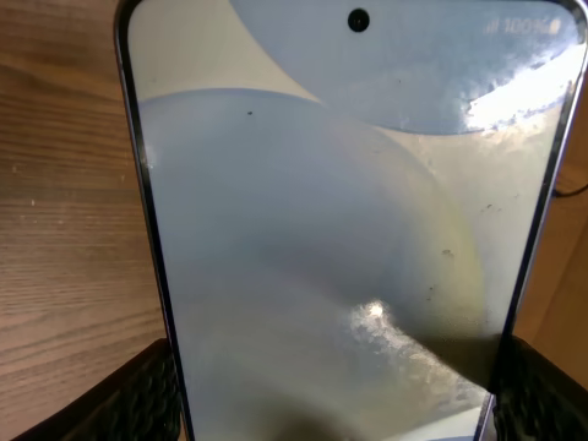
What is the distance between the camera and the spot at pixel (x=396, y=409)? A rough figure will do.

10 centimeters

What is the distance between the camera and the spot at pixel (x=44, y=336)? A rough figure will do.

29 centimeters

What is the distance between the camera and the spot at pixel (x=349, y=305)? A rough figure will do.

9 centimeters

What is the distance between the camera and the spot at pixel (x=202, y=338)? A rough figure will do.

9 centimeters

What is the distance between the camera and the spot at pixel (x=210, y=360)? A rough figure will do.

9 centimeters

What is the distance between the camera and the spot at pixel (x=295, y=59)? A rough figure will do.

7 centimeters

